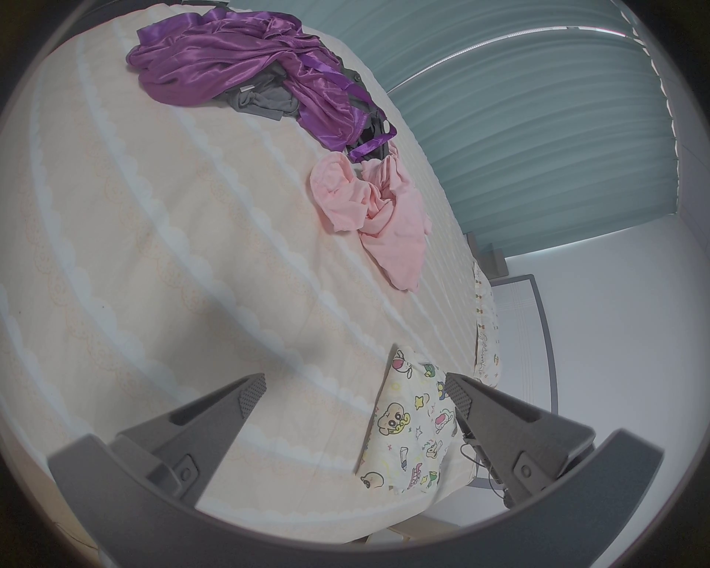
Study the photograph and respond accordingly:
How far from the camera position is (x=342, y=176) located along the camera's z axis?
26.4 cm

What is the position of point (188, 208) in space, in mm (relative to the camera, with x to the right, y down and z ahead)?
(-136, -62, 121)

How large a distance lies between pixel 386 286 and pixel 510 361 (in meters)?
1.246

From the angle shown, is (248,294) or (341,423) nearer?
(248,294)

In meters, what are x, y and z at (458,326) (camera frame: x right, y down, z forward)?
(0.378, 0.152, 0.629)

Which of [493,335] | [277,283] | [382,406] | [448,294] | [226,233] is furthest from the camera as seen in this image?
[493,335]

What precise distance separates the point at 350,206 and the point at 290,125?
162mm

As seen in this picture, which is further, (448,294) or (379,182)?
(448,294)

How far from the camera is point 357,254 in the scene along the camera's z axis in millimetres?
273

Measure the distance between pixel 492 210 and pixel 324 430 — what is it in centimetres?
174.9

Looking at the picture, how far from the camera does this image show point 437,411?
28.1cm

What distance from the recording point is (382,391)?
23.8cm

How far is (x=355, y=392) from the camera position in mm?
218

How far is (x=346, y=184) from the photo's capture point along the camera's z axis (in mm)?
262

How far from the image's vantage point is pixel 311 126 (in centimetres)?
23.8

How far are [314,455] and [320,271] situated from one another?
20.3 centimetres

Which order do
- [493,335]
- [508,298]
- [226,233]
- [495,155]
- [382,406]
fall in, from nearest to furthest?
1. [226,233]
2. [382,406]
3. [493,335]
4. [495,155]
5. [508,298]

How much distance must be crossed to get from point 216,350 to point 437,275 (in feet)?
1.776

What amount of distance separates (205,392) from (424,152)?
1567 millimetres

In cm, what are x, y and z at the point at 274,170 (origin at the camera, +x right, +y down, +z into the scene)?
(-9.1, -13.1, 19.3)

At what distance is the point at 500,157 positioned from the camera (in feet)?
3.130

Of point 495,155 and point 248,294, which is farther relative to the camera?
point 495,155

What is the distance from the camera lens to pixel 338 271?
0.785ft
